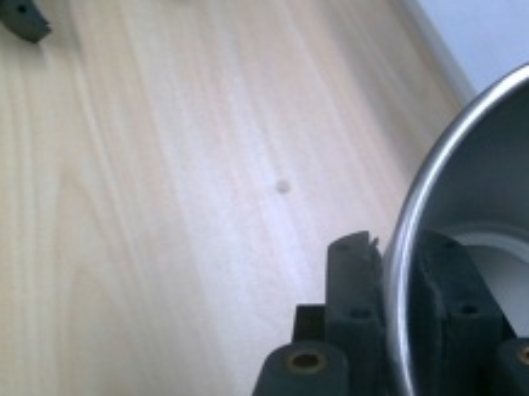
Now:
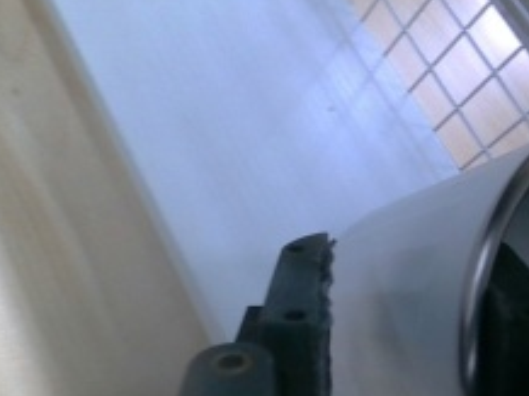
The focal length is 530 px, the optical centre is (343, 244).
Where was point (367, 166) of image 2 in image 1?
out of view
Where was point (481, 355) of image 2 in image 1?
on the gripper
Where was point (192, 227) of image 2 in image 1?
out of view
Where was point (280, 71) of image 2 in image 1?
out of view
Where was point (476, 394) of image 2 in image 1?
on the gripper
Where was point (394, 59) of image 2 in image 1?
out of view
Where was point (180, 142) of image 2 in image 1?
out of view
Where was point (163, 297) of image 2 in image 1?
out of view
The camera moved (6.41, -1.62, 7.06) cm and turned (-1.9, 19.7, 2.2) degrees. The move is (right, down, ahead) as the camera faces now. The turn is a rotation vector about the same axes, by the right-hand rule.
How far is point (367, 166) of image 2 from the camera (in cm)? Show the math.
Match in image 1: out of view, so can't triangulate
Depth: about 23.3 cm
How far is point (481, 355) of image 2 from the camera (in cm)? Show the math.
Match in image 1: it moves with the camera, so can't triangulate
Depth: about 8.4 cm
